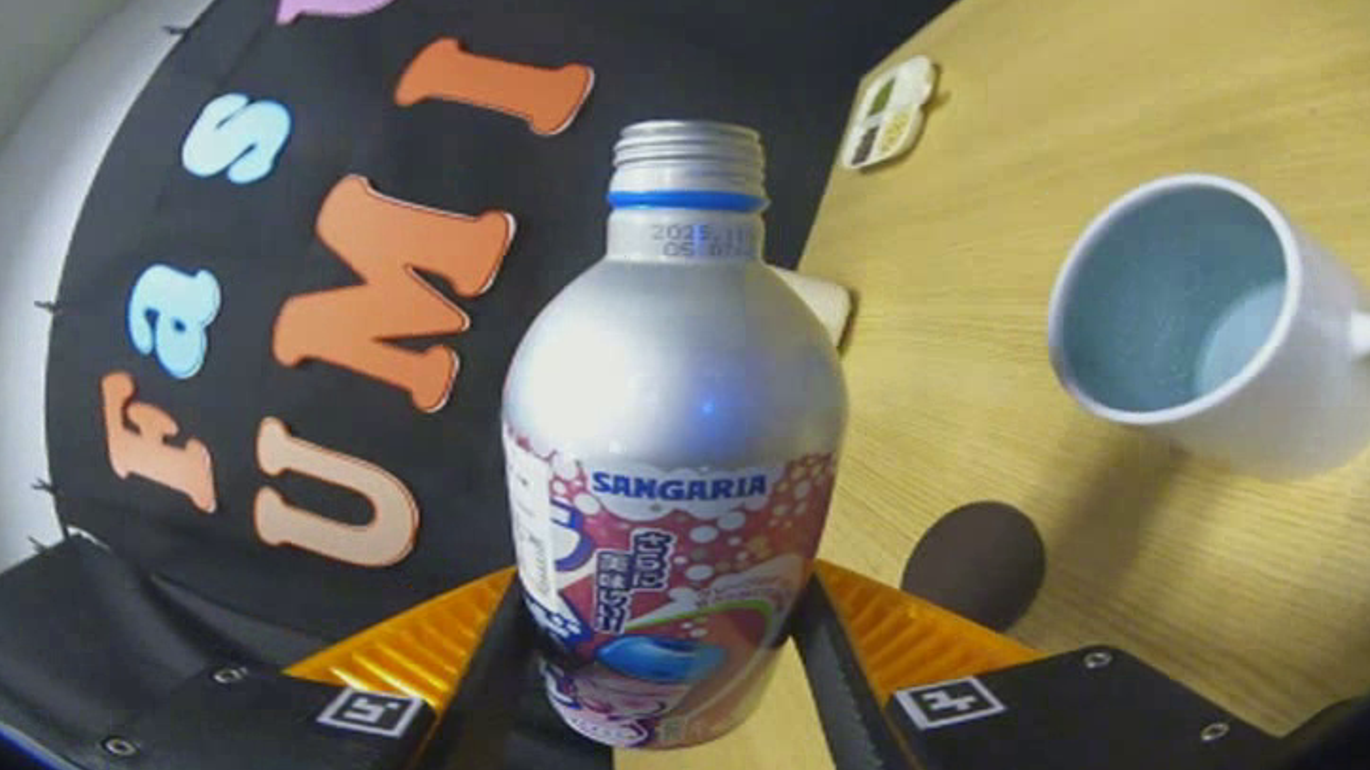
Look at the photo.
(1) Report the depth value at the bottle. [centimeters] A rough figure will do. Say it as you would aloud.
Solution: Nine centimetres
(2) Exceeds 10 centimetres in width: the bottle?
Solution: No
